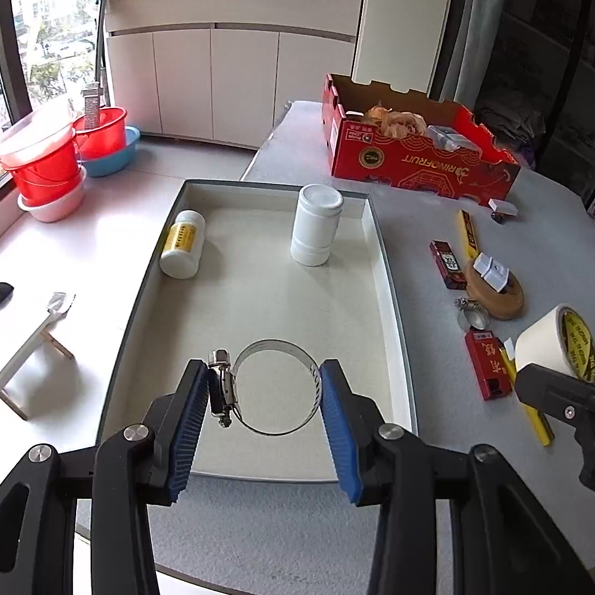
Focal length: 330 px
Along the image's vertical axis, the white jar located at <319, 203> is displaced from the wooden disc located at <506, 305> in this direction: up.
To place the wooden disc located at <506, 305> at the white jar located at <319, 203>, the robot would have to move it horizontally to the left in the image.
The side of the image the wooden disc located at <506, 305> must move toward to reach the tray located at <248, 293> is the left.
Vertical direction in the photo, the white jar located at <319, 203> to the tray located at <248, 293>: down.
